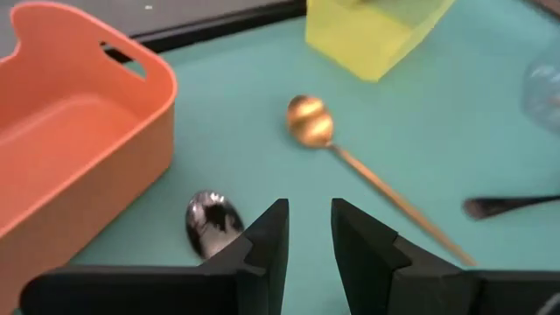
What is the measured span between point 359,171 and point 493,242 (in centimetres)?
13.1

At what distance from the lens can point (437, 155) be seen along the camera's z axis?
0.292m

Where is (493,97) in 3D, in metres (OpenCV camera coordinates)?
(0.273, -0.082, 0.363)

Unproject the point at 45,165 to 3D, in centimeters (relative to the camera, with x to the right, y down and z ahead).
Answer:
(-18.2, 0.4, 21.5)

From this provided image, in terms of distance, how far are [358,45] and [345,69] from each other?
1.41 inches

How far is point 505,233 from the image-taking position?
25.4 cm

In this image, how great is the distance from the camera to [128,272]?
1.39 inches

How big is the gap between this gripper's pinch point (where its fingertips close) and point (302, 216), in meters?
0.124

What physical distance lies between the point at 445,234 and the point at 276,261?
229mm

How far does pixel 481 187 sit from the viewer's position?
10.94 inches

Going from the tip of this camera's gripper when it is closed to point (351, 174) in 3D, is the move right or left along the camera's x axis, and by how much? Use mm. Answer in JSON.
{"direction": "right", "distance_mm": 53}

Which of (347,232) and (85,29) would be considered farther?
(85,29)

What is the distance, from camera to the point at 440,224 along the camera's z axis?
9.74 inches

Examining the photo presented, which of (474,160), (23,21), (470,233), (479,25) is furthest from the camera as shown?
(479,25)

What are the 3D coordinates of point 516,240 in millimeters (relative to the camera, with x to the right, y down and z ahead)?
(210, 71, 252)

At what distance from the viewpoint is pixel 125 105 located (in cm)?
23.7

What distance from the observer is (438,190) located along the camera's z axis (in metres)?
0.267

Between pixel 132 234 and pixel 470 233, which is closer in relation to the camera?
pixel 132 234

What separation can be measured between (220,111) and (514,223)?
0.297 metres

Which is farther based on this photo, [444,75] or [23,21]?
[444,75]

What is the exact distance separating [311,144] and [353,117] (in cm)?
6.9

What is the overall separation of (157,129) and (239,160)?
0.279ft

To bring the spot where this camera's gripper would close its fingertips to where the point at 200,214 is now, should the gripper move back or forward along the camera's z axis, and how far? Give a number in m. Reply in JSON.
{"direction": "forward", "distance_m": 0.092}

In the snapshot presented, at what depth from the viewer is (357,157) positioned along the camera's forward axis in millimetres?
273

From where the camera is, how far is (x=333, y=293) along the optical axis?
20.2 centimetres

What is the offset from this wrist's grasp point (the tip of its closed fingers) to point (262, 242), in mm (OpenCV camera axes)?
(-15, 1, -40)

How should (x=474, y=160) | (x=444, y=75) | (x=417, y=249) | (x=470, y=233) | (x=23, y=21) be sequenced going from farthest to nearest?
(x=444, y=75), (x=474, y=160), (x=470, y=233), (x=23, y=21), (x=417, y=249)
